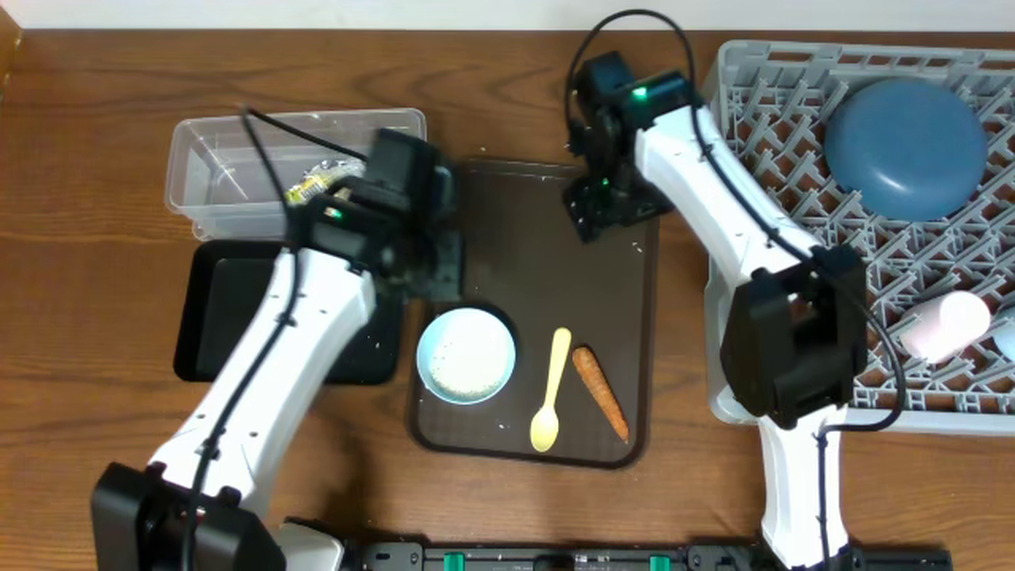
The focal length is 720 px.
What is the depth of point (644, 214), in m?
0.802
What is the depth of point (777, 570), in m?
0.693
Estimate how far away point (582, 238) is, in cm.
81.4
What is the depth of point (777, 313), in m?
0.503
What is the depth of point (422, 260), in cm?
65.4
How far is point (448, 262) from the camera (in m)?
0.697
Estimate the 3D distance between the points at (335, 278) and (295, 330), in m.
0.047
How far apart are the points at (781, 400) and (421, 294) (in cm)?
33.8
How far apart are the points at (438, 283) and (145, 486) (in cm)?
34.2
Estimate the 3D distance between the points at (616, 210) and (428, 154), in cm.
26.1
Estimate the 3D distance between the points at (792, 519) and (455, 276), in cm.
37.2
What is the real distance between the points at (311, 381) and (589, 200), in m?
0.415
